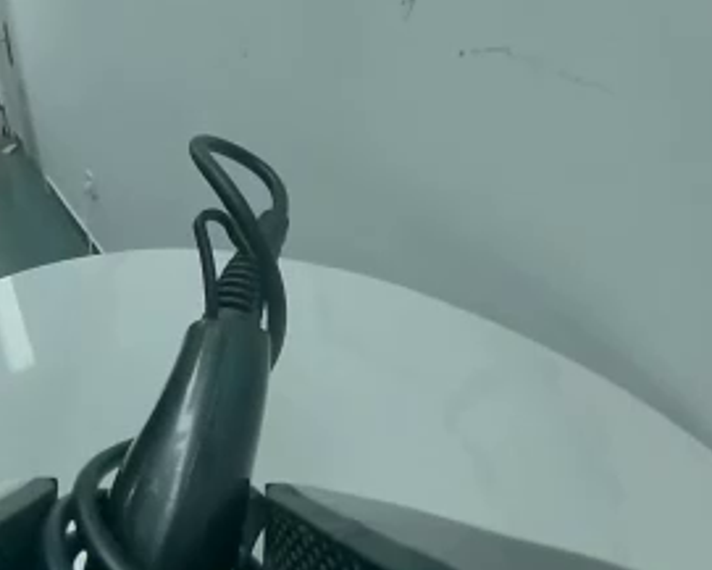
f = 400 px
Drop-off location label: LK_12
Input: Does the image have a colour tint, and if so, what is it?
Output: Yes, the whole image has a muted green-teal tint.
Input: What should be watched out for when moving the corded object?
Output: Keep its looped cord from snagging on the gripper, and avoid pulling on the cord.
Input: Which sits further from the lens, the spot at pixel (119, 282) or the spot at pixel (411, 30)?
Output: Farther: the spot at pixel (411, 30)
Input: What is the distance between the camera and the spot at pixel (374, 51) in mm?
Output: Estimated at 376 mm.
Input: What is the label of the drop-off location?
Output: The drop-off location is labelled LK_12.
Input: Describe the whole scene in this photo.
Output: A dark, tapered handheld device with a looped cord rises between two dark gripper jaws at the bottom of the view. Behind it is a pale, round-edged tabletop beside a plain wall with a few marks on it. A bit of floor shows at the left.
Input: Which of the two, the tabletop at (479, 400) or the spot at pixel (143, 203), is further from the camera?
Output: The spot at pixel (143, 203) is further away.
